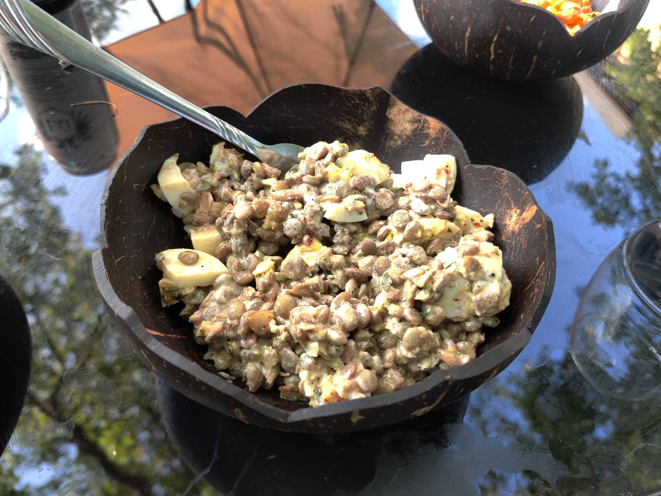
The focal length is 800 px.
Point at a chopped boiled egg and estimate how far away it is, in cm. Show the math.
Position in the image: (190, 270)
Opposite edges: (157, 263), (228, 273)
Span in pixels = √((228 - 157)² + (273 - 263)²) = 72 px
Real span ≈ 2.3 cm
Distance = focal length · real span / span in pixels = 800 · 2.3 / 72 = 25.6 cm
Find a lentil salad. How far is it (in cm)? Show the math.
Position in the image: (331, 271)
Opposite edges: (157, 255), (508, 297)
Span in pixels = √((508 - 157)² + (297 - 255)²) = 354 px
Real span ≈ 11.4 cm
Distance = focal length · real span / span in pixels = 800 · 11.4 / 354 = 25.8 cm
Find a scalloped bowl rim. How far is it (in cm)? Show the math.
Position in the image: (333, 407)
Opposite edges: (102, 294), (529, 334)
Span in pixels = √((529 - 102)² + (334 - 294)²) = 429 px
Real span ≈ 11.6 cm
Distance = focal length · real span / span in pixels = 800 · 11.6 / 429 = 21.6 cm
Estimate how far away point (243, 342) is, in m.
0.243
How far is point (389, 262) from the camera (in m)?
0.260
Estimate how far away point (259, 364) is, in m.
0.244
